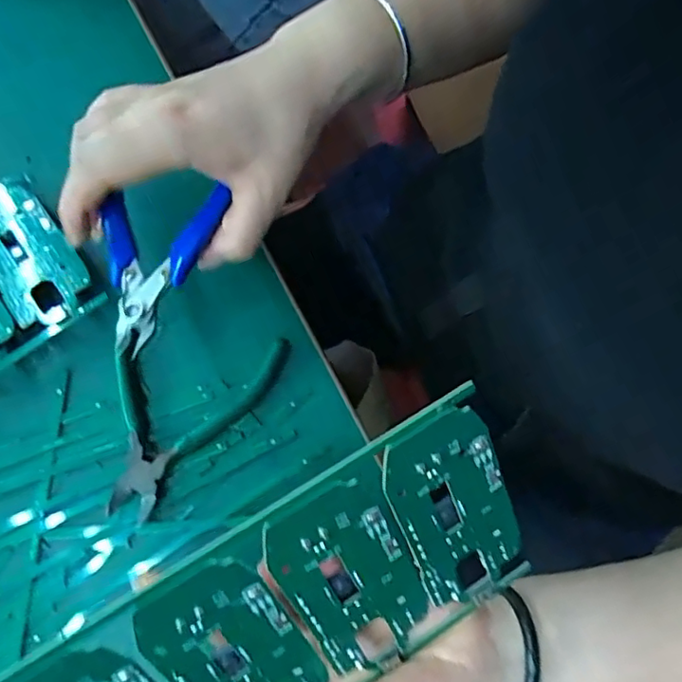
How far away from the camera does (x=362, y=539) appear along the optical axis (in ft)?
0.680

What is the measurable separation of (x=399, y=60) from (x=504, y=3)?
82 millimetres

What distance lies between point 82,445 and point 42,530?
48 mm

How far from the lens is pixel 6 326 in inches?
12.72

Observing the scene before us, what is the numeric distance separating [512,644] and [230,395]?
0.625ft

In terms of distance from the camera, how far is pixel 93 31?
1.520ft

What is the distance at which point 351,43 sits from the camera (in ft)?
1.010

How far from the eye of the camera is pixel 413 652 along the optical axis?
240 millimetres

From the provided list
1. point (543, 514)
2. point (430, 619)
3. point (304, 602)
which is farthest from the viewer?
point (543, 514)

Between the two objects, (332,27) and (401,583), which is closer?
(401,583)

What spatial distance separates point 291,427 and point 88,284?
0.139 metres

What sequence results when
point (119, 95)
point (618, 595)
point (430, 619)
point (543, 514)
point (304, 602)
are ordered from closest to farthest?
point (304, 602)
point (430, 619)
point (618, 595)
point (119, 95)
point (543, 514)

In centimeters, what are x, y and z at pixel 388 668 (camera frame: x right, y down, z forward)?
(2.0, 13.7, 23.6)

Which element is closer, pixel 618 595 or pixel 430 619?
pixel 430 619

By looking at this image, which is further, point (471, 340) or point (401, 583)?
point (471, 340)

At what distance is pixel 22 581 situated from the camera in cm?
29.7

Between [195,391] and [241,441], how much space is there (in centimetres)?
3.9

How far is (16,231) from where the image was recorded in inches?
13.56

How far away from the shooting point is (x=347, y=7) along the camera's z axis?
1.032 ft

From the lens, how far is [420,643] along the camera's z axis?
241 millimetres

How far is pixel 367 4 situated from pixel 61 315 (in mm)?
228

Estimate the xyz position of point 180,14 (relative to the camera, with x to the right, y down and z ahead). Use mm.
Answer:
(-154, -313, 593)

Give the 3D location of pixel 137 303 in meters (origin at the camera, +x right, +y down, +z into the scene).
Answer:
(-0.099, -0.018, 0.289)
